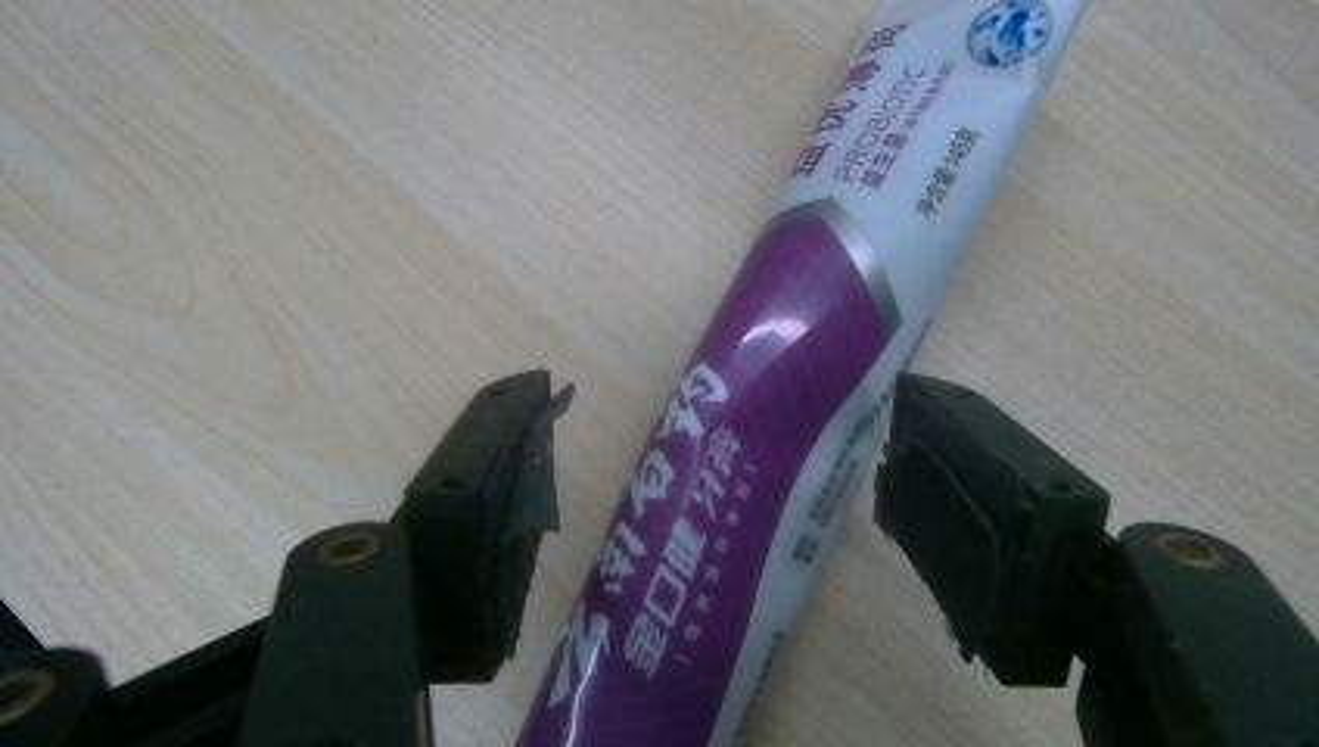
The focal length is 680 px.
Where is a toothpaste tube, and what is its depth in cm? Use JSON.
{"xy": [773, 427], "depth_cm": 10.4}
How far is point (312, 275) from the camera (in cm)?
14.0
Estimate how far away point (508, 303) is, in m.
0.137
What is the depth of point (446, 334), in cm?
13.6
